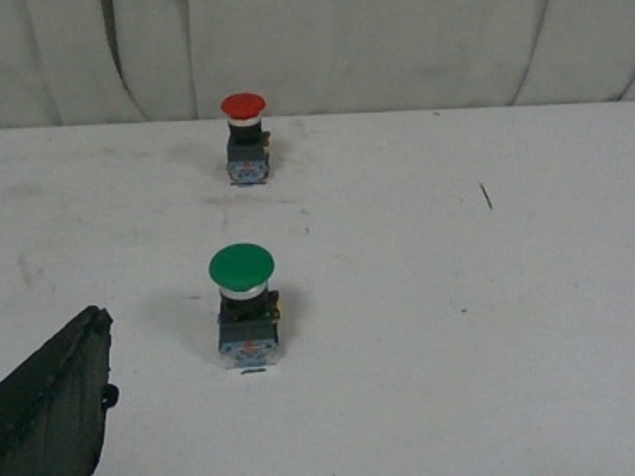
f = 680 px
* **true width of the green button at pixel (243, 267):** 3.7 centimetres.
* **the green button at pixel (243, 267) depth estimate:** 39.1 centimetres.
